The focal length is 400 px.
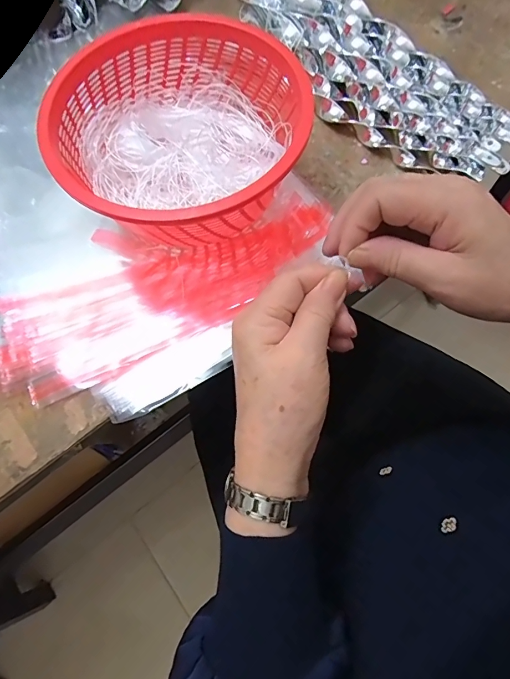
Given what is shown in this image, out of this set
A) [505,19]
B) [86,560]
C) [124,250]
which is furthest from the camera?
[86,560]

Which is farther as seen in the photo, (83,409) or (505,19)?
(505,19)

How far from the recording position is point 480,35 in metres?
0.398

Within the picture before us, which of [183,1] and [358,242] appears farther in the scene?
[183,1]

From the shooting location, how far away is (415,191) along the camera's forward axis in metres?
0.209

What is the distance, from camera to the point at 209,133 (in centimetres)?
32.7

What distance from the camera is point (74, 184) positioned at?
25.3cm

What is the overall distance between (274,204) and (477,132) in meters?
0.185

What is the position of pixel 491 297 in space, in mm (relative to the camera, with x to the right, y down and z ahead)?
(124, -22, 210)

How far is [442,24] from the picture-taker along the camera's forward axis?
405mm

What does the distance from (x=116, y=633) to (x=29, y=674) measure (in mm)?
243

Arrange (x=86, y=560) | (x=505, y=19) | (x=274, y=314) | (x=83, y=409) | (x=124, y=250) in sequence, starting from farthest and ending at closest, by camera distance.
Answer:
(x=86, y=560) > (x=505, y=19) > (x=124, y=250) > (x=83, y=409) > (x=274, y=314)

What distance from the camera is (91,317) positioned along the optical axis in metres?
0.306

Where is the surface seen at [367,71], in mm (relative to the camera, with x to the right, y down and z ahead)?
(101, -242, 362)

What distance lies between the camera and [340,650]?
22.7cm

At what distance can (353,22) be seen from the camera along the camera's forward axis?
1.245ft

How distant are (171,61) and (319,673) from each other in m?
0.426

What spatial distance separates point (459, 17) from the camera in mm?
407

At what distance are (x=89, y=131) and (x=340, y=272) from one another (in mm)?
228

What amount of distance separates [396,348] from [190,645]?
0.958 ft

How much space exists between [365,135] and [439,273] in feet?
0.666

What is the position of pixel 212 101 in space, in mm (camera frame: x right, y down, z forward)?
(-36, -202, 339)

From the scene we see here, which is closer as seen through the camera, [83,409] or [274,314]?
[274,314]
